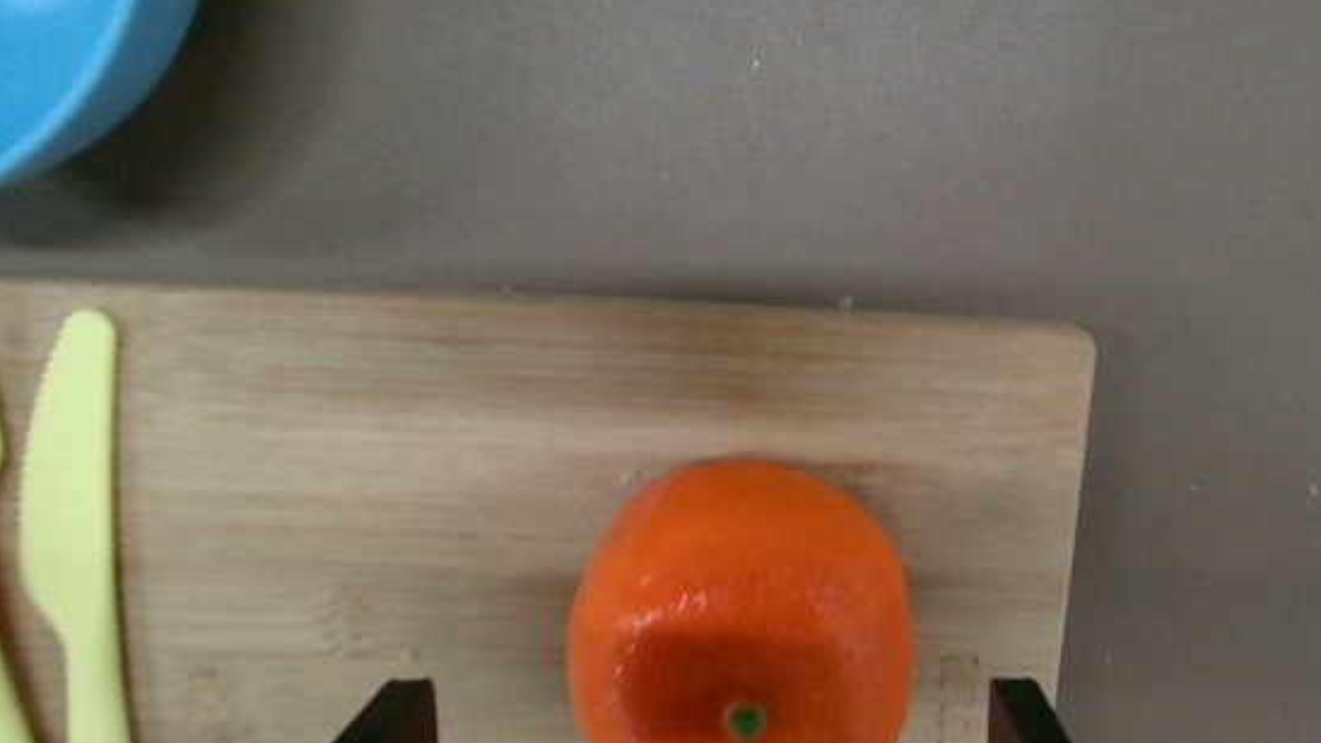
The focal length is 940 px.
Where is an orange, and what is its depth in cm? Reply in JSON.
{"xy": [746, 642], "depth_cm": 17.4}
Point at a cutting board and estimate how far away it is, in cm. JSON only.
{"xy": [480, 457], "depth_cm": 22.3}
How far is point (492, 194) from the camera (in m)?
0.226
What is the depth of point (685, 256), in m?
0.230
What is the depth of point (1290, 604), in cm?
25.3
